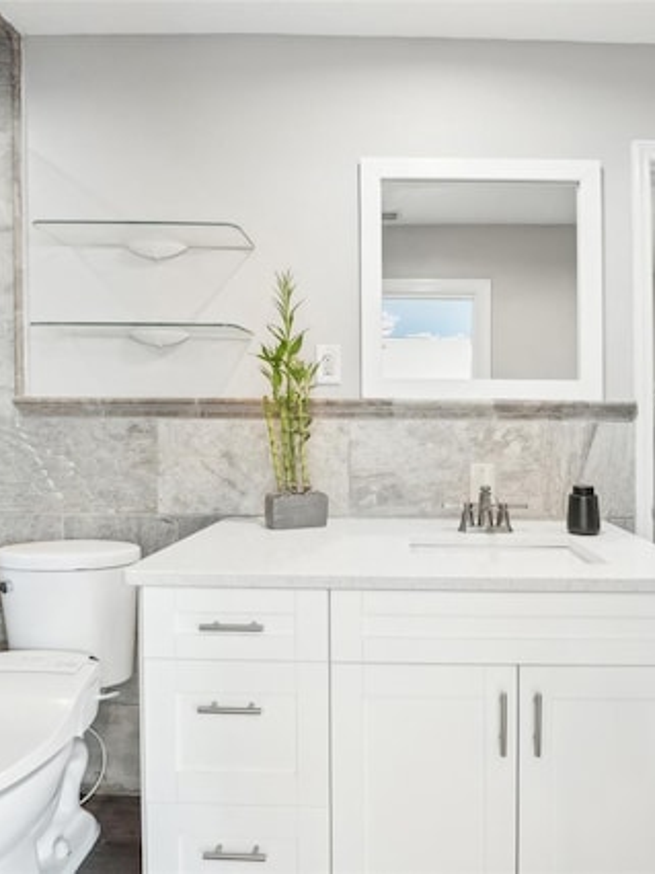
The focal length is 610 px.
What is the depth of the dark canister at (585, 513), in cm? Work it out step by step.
Endpoints: (584, 484), (584, 536)
Real size ~ 14.0 cm
Size in pixels = 536 - 484 = 52 px
Depth = focal length * real size / size in pixels = 610 * 14.0 / 52 = 164.2 cm
